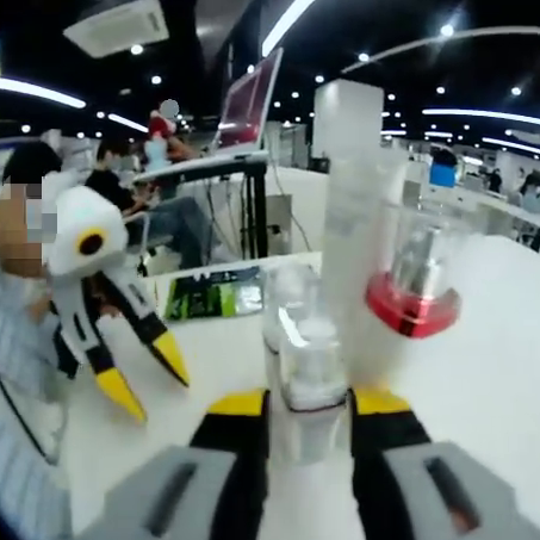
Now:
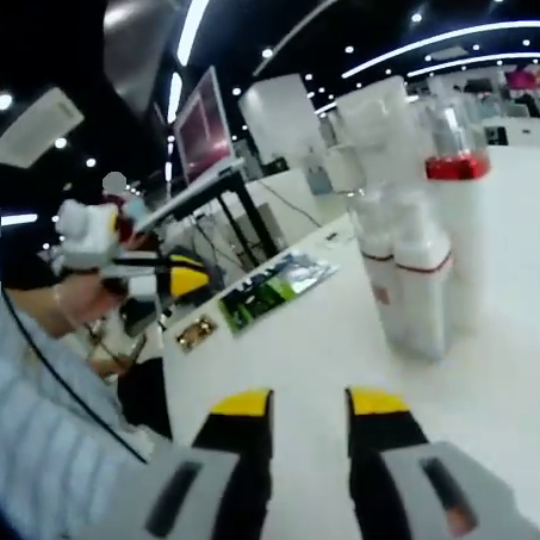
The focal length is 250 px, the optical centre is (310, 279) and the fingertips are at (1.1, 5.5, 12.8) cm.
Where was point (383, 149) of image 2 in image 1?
[348, 232]
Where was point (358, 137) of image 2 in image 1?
[335, 199]
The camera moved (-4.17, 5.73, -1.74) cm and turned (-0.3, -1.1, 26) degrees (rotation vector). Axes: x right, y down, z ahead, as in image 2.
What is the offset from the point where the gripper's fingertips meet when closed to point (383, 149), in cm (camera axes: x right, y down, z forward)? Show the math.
In image 1: (348, 232)
Lens distortion: too large to triangulate
Estimated depth ≈ 15.1 cm
Right of the camera ≈ 5.0 cm
Down from the camera ≈ -9.0 cm
Offset = (right, down, depth) - fingertips = (5.0, -9.0, 15.1) - (1.1, 5.5, 12.8) = (3.9, -14.5, 2.3) cm
Between the fingers? no
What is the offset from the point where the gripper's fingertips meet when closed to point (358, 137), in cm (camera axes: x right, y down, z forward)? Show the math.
In image 1: (335, 199)
Lens distortion: too large to triangulate
Estimated depth ≈ 16.0 cm
Right of the camera ≈ 3.5 cm
Down from the camera ≈ -10.4 cm
Offset = (right, down, depth) - fingertips = (3.5, -10.4, 16.0) - (1.1, 5.5, 12.8) = (2.4, -15.9, 3.2) cm
Between the fingers? no
